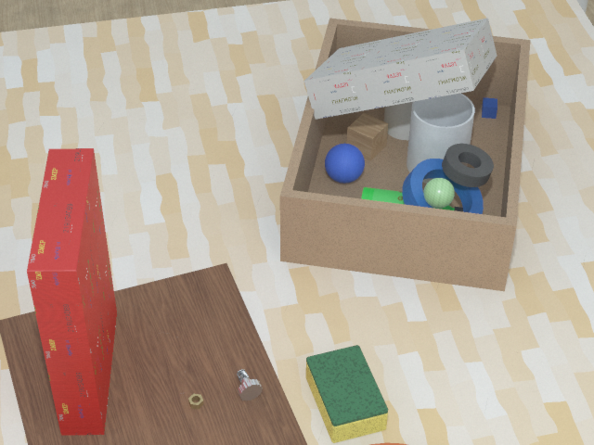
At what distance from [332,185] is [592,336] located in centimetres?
42.6

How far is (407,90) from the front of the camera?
164.5 cm

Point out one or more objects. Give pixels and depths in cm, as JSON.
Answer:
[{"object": "box", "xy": [73, 290], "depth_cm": 127.5}]

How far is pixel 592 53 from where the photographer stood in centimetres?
200.0

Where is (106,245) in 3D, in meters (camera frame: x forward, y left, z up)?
(1.488, 0.230, -0.027)

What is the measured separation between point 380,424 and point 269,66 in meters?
0.727

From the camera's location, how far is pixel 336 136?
6.038 ft

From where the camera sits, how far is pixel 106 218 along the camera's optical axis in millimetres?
1716

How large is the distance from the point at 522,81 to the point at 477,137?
128 millimetres

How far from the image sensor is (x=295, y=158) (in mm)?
1626

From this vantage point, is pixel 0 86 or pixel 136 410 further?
pixel 0 86

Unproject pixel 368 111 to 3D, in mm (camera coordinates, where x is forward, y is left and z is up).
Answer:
(1883, -108, 169)

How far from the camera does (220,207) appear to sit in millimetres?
1733

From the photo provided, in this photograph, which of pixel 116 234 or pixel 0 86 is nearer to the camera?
pixel 116 234

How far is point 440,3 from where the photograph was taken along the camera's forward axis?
2.099 meters

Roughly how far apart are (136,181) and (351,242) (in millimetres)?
351

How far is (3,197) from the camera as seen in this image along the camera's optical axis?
5.721ft
